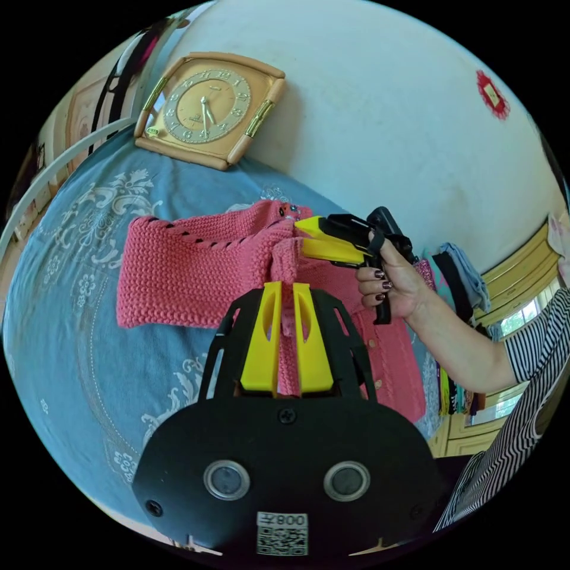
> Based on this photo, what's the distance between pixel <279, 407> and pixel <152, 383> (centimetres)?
28.4 centimetres.
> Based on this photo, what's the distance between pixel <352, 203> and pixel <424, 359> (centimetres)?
92.6 centimetres.
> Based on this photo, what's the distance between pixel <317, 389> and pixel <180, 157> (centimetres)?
72.2 centimetres.
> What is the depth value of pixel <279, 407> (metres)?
0.050 metres.
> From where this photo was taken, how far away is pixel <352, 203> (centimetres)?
79.0 centimetres.
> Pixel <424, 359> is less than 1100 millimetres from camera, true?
Yes.
